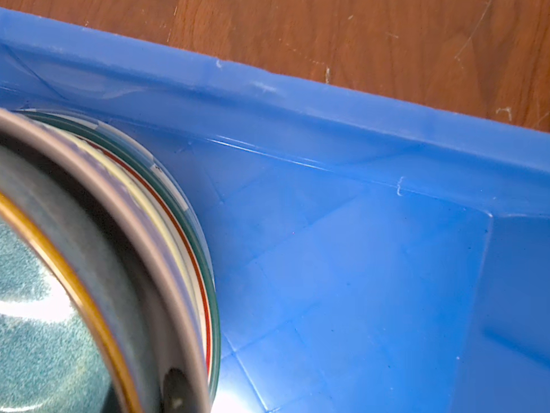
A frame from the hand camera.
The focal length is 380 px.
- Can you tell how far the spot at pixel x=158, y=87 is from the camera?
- Looks like 13.1 centimeters.
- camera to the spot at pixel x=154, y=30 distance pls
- About 21.3 centimeters.
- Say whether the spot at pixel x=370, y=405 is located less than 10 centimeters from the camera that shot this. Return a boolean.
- false
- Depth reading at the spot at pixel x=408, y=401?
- Around 25.0 centimeters.
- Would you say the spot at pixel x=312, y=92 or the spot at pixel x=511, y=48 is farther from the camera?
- I think the spot at pixel x=511, y=48.
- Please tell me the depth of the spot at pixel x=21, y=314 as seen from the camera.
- Maybe 11.5 centimeters.
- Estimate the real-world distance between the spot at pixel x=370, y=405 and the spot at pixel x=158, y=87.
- Straight line: 20.2 centimeters.
